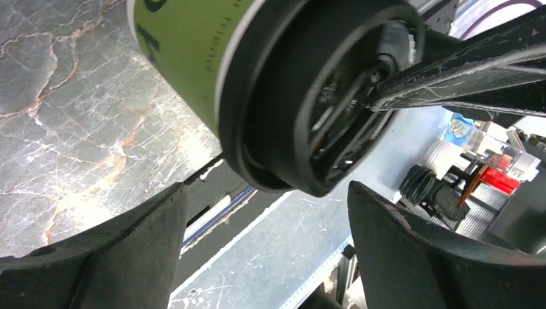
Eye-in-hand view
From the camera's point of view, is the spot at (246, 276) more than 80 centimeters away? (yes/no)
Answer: No
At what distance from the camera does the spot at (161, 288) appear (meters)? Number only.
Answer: 0.111
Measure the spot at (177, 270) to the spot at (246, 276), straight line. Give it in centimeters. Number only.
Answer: 14.4
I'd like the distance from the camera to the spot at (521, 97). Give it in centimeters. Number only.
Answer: 11.2
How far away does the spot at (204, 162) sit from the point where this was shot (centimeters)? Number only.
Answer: 25.4
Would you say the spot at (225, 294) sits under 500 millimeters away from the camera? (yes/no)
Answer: Yes
